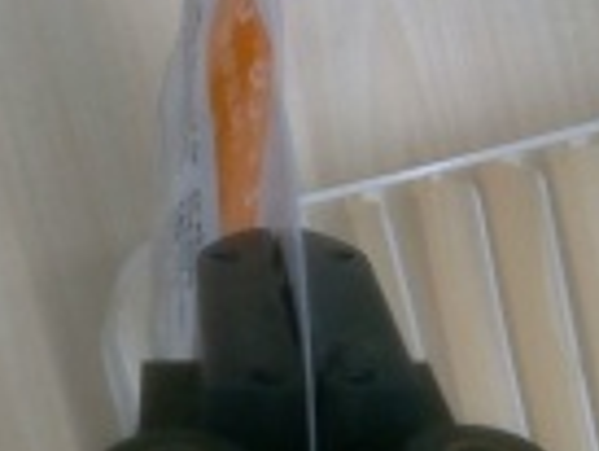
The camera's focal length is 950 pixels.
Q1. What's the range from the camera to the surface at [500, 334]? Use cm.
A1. 34.8 centimetres

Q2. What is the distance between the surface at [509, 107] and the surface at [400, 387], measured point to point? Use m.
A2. 0.286 metres

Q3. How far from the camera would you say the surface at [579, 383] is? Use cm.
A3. 34.3 centimetres

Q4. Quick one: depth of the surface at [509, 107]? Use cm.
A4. 35.7 centimetres

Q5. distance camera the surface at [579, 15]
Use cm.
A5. 35.7 centimetres

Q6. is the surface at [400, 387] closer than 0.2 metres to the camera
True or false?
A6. True

